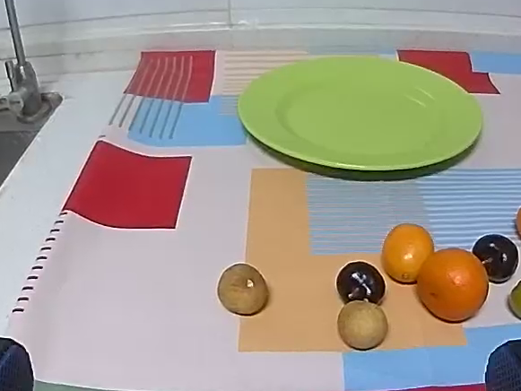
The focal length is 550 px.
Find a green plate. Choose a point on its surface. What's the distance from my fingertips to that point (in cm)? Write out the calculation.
Where the fingertips would meet: pixel (257, 329), depth ≈ 13.1 cm
Green plate: pixel (362, 114), depth ≈ 49.7 cm
Ahead = object depth − fingertip depth = 49.7 − 13.1 = 36.6 cm
Right of the fingertips ≈ 9.5 cm
Down from the fingertips ≈ -10.1 cm
Distance = √(ahead² + right² + down²) = √(36.6² + 9.5² + (-10.1)²) = 39.1 cm
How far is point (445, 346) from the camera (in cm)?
28.2
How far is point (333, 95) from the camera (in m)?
0.53
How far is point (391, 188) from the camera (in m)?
0.41
